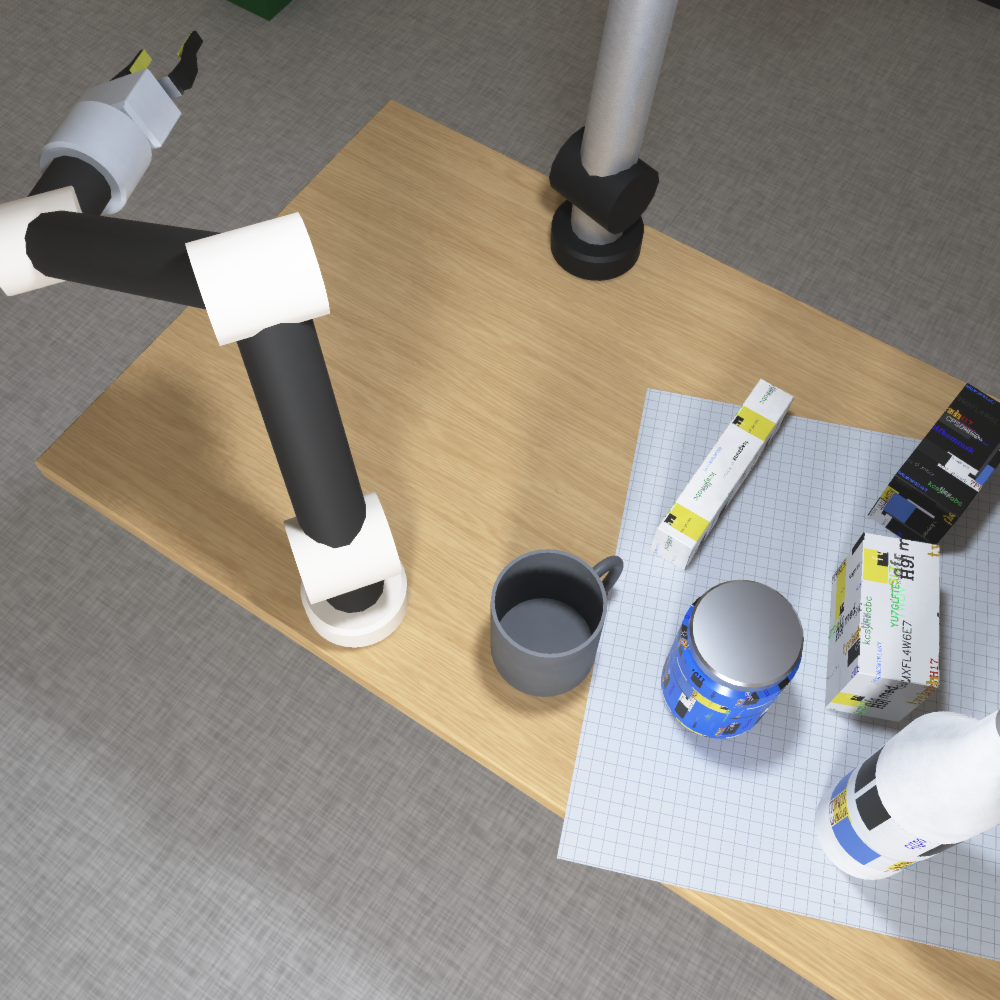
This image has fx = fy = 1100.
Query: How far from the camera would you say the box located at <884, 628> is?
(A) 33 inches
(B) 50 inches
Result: (A)
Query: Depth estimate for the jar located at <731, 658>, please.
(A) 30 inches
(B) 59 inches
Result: (A)
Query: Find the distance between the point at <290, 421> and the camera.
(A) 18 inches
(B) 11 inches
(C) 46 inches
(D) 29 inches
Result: (D)
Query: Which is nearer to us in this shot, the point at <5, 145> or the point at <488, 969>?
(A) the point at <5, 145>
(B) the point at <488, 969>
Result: (B)
